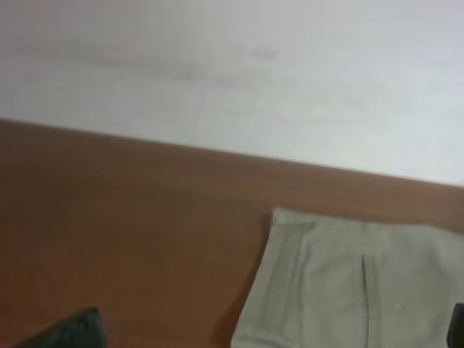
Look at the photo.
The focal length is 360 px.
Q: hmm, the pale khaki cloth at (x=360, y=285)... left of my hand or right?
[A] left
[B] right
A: B
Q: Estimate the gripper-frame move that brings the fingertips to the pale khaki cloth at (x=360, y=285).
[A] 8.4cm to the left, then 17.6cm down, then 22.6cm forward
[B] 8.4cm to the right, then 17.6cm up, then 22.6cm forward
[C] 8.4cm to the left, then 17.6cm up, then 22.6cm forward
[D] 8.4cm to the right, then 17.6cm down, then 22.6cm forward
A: D
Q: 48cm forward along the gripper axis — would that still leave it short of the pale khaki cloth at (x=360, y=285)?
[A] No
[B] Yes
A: A
